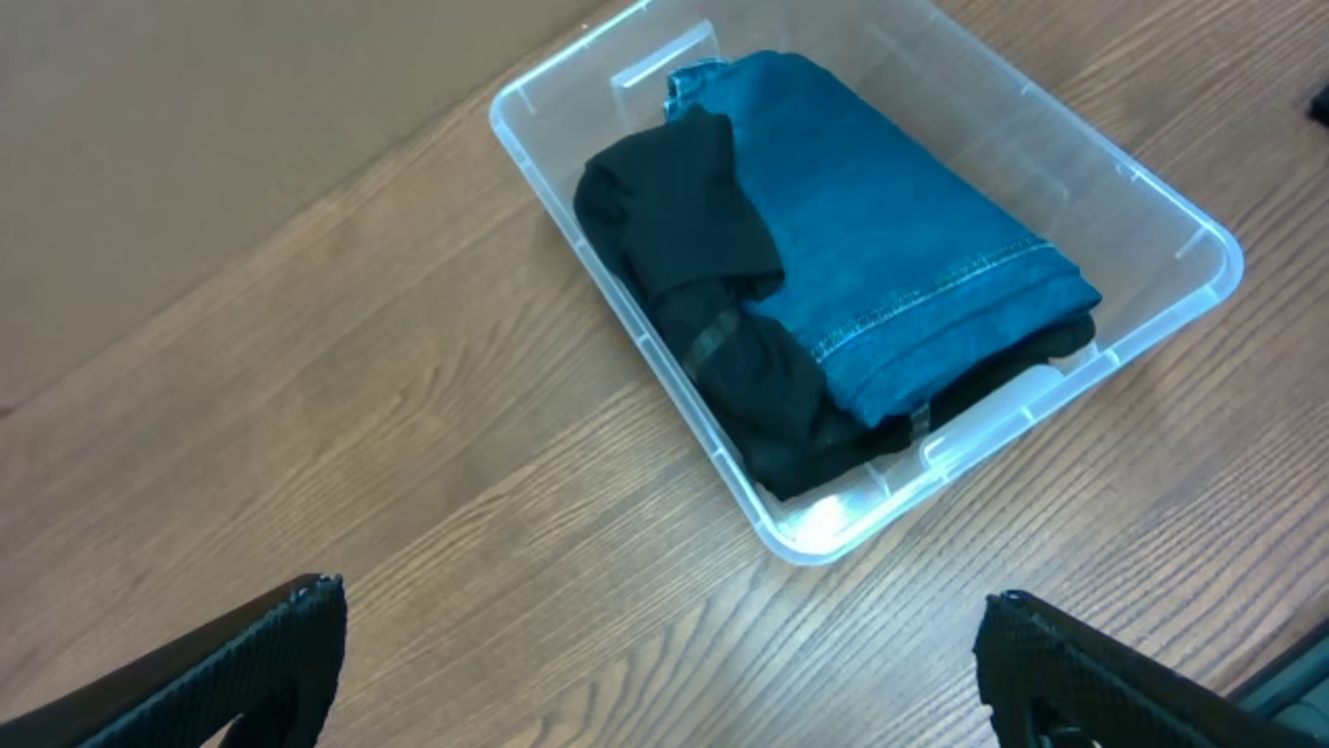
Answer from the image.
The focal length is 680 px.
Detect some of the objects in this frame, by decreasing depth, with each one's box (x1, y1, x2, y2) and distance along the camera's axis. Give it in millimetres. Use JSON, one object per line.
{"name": "black folded clothing", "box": [573, 108, 1094, 499], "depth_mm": 416}
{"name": "blue folded jeans", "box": [667, 52, 1101, 426], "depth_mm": 397}
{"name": "clear plastic bin", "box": [490, 0, 1244, 563], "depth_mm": 364}

